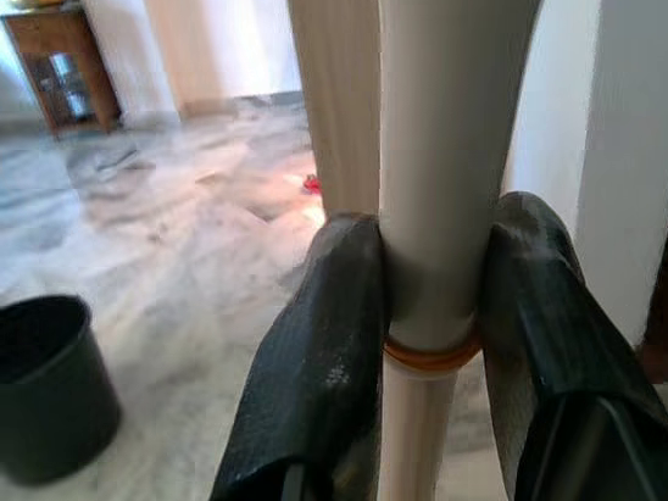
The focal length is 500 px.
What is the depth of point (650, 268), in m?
0.74
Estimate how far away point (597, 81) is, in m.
0.60
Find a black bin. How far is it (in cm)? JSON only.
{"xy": [49, 405], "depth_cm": 82.4}
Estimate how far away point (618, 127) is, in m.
0.62
